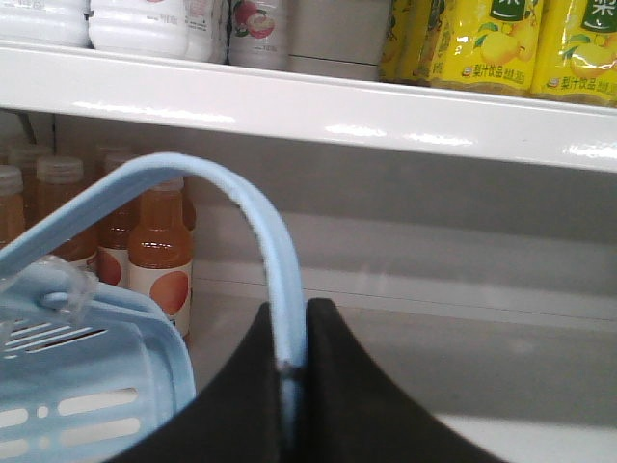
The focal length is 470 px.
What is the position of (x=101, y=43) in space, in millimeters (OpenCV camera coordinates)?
(-116, -98, 281)

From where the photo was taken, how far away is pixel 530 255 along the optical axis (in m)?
0.64

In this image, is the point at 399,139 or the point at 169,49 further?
the point at 169,49

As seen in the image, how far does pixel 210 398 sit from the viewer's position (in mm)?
79

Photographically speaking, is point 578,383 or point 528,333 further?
point 528,333

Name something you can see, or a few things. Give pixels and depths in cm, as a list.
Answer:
- basket (93, 390): 25.0 cm

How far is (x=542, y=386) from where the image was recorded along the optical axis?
537mm

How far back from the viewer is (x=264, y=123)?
0.778 ft

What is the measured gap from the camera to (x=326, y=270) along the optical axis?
2.163ft

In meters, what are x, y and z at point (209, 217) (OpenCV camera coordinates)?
(-0.117, 0.010, 0.619)

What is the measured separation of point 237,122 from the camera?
0.24 meters

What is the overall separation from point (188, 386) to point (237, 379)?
172mm

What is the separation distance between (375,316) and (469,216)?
18.1 centimetres

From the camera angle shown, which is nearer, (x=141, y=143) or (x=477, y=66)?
(x=477, y=66)

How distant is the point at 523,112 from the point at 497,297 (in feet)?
1.57

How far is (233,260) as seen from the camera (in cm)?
64.3

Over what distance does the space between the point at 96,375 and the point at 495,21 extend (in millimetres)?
330

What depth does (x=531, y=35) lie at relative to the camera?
1.071ft
